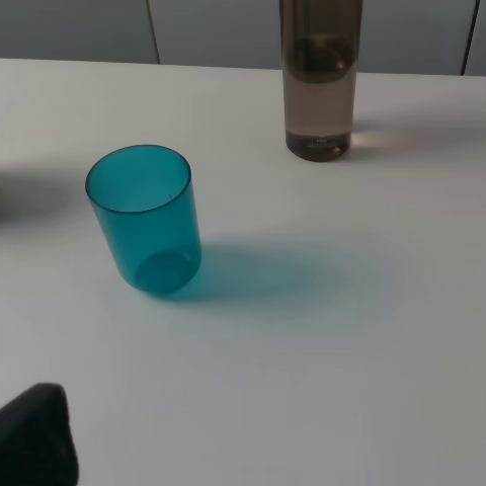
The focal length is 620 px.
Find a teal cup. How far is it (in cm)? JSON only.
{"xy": [147, 217], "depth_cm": 39.4}
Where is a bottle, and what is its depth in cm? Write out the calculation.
Pixel: (321, 80)
Opposite edges: (284, 81), (354, 81)
Size in the image = 354 − 284 = 70 px
Real size ≈ 6.0 cm
Depth = focal length × real size / size in the image = 620 × 6.0 / 70 = 53.1 cm
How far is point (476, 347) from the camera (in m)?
0.439
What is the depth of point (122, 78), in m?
0.663
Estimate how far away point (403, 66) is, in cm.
83.2
